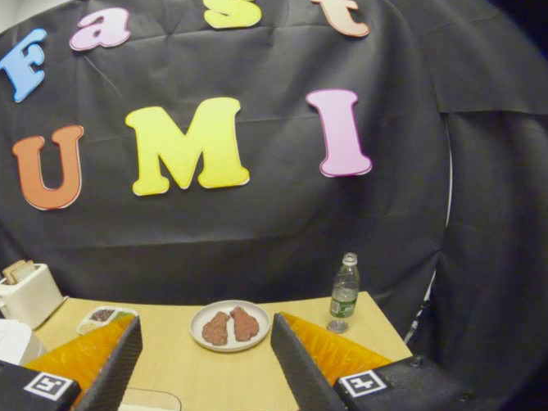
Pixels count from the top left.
depth of the spot at pixel (123, 118)
(1) 40 cm
(2) 23 cm
(3) 69 cm
-> (3)
depth of the spot at pixel (328, 273)
(1) 85 cm
(2) 144 cm
-> (1)
depth of the spot at pixel (52, 160)
(1) 64 cm
(2) 26 cm
(3) 100 cm
(4) 41 cm
-> (1)
depth of the spot at pixel (210, 116)
(1) 160 cm
(2) 75 cm
-> (2)
depth of the spot at pixel (219, 112)
(1) 139 cm
(2) 75 cm
-> (2)
depth of the spot at pixel (377, 196)
(1) 59 cm
(2) 84 cm
(3) 41 cm
-> (2)
From this vantage point, how far off is the spot at pixel (79, 89)?
(1) 62 cm
(2) 42 cm
-> (1)
